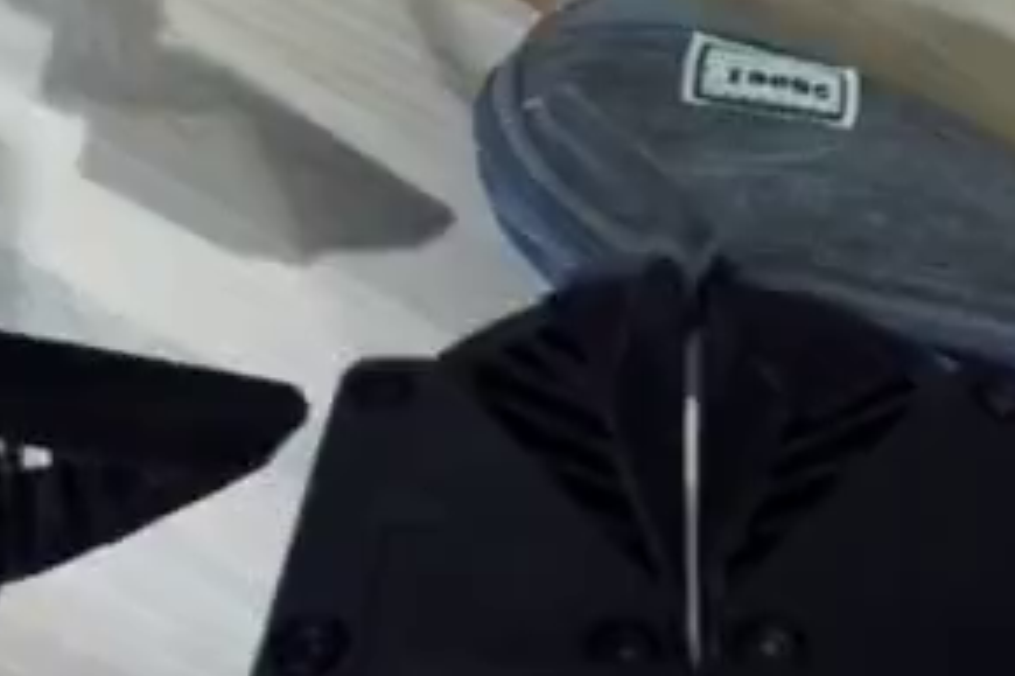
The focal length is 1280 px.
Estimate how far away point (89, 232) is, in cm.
34.6
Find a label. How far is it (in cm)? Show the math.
Position in the image: (750, 78)
Opposite edges: (684, 66), (860, 95)
Size in the image = √((860 − 684)² + (95 − 66)²) = 178 px
Physical size ≈ 3.8 cm
Distance = focal length × physical size ÷ size in the image = 1280 × 3.8 ÷ 178 = 27.3 cm
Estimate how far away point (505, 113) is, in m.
0.265
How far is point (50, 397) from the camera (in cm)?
21.4
